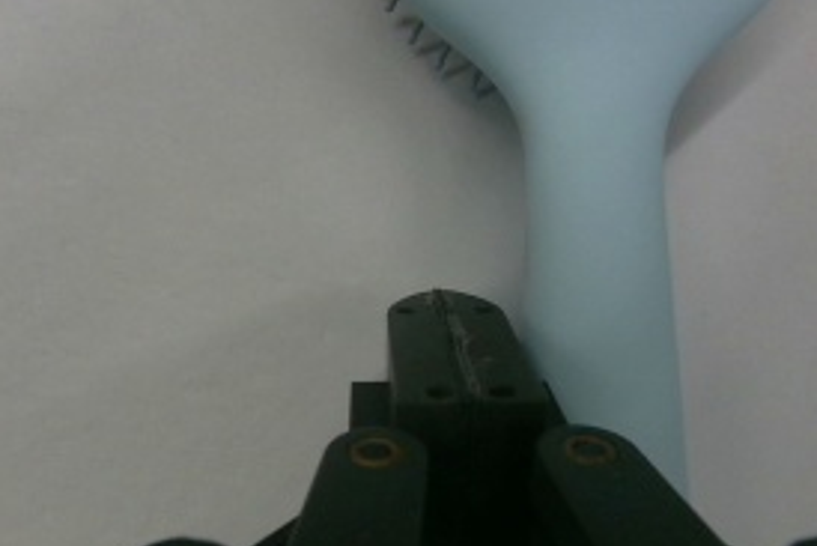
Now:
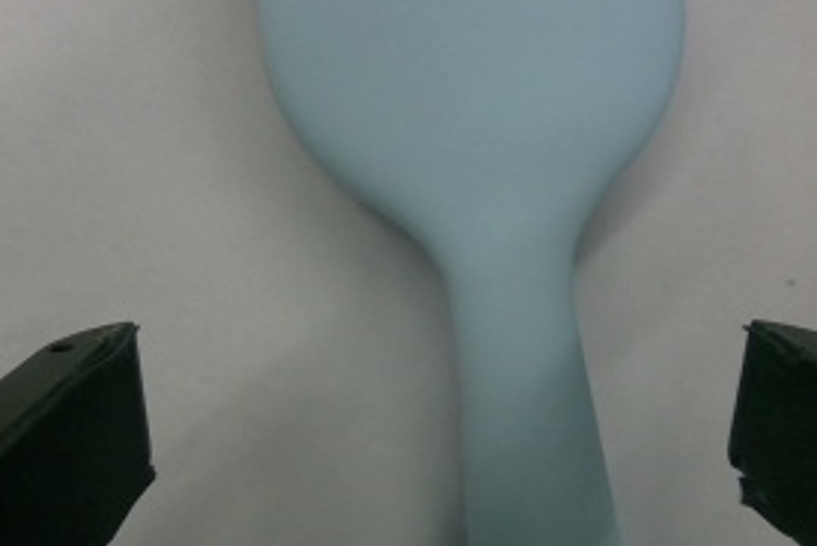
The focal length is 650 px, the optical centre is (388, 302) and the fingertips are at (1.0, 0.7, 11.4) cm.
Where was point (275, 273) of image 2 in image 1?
[350, 161]
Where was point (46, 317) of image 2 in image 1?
[103, 215]
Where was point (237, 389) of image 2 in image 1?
[311, 286]
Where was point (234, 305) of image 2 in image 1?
[306, 197]
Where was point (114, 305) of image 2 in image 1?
[177, 200]
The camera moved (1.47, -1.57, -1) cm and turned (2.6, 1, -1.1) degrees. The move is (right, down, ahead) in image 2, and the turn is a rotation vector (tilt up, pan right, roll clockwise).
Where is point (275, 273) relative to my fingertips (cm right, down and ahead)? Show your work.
In image 1: (350, 161)
Lens distortion: small
With the camera's turn undone = (350, 161) rotated by (-2.6, -1, 1.1) degrees = (341, 191)
Shift in y = 191 - 273 = -82 px
Pixels from centre = 191 - 302 = -111 px
Depth = (focal length × move down - pixels from centre × move ahead) / shift = (650 × (-1.57) - (-111) × (-1)) / (-82) = (-1020.5 - 111) / (-82) = -1131.5 / (-82) = 13.8 cm
Right of the camera = (x - centre x) × depth / focal length = (275 - 388) × 13.8 / 650 = -2.4 cm
Down from the camera = (y - centre y) × depth / focal length = (273 - 302) × 13.8 / 650 = -0.6 cm
From the fingertips = (right, down, depth) - fingertips = (-2.4, -0.6, 13.8) - (1.0, 0.7, 11.4) = (-3.4, -1.3, 2.4) cm
Would closing now pinch that exact spot? no
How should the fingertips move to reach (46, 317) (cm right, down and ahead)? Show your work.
In image 1: (103, 215)
Lens distortion: small
With the camera's turn undone = (103, 215) rotated by (-2.6, -1, 1.1) degrees = (92, 239)
Shift in y = 239 - 317 = -78 px
Pixels from centre = 239 - 302 = -63 px
Depth = (focal length × move down - pixels from centre × move ahead) / shift = (650 × (-1.57) - (-63) × (-1)) / (-78) = (-1020.5 - 63) / (-78) = -1083.5 / (-78) = 13.9 cm
Right of the camera = (x - centre x) × depth / focal length = (46 - 388) × 13.9 / 650 = -7.3 cm
Down from the camera = (y - centre y) × depth / focal length = (317 - 302) × 13.9 / 650 = 0.3 cm
From the fingertips = (right, down, depth) - fingertips = (-7.3, 0.3, 13.9) - (1.0, 0.7, 11.4) = (-8.3, -0.4, 2.5) cm
Would closing now pinch that exact spot? no
